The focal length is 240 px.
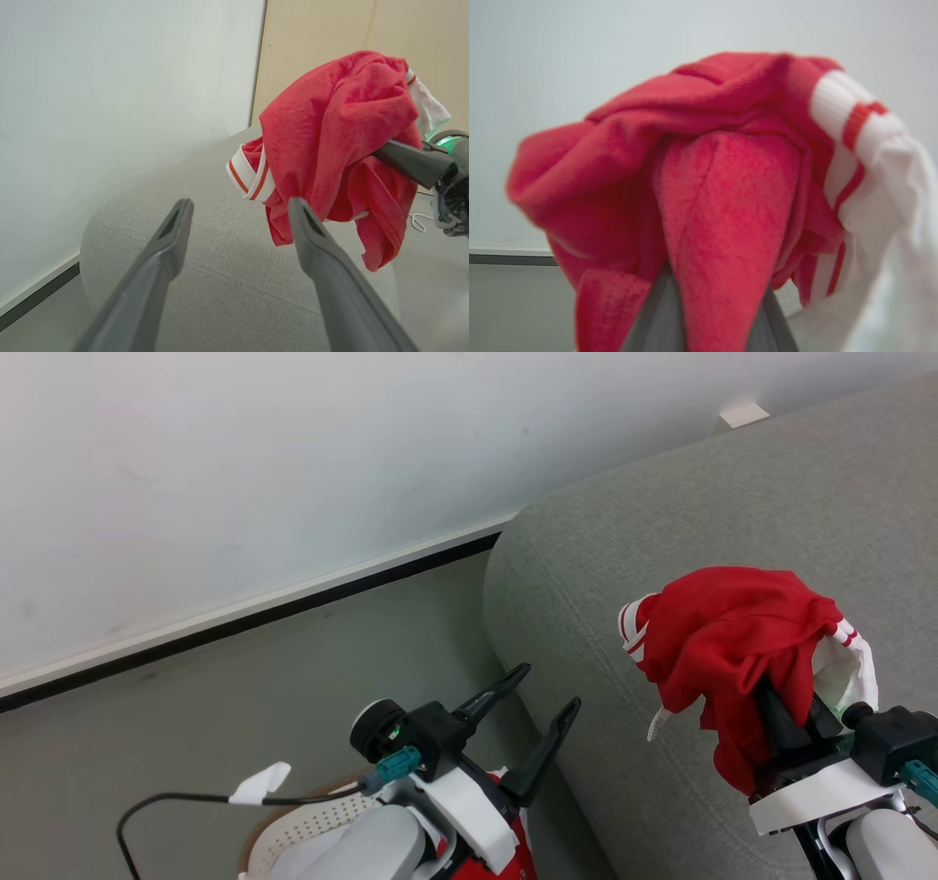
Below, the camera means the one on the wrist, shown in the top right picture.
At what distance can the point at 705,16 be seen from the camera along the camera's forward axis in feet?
1.861

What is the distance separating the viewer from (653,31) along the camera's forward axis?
1.883 ft

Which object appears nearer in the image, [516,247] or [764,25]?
[764,25]

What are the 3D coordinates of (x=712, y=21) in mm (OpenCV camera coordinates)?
(20, -356, 572)

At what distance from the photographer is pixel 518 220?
2.354 feet

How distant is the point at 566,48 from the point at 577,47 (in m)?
0.025

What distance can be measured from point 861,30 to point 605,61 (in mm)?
629

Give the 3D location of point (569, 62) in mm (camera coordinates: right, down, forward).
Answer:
(-317, -266, 587)

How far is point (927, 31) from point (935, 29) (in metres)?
0.025

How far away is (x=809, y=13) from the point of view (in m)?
0.570

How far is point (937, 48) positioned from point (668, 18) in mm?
702

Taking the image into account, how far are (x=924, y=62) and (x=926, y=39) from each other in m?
0.055

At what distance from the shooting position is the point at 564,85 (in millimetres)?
603

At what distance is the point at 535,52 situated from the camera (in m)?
0.576

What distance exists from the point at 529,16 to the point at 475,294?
763mm

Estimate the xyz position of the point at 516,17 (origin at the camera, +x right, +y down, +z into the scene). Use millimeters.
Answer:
(-417, -353, 550)

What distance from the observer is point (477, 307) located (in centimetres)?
62.8

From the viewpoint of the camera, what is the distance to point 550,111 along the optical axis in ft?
2.035

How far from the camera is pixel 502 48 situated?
569 mm

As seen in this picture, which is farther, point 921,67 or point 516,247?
point 516,247

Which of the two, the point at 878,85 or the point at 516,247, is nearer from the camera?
the point at 878,85
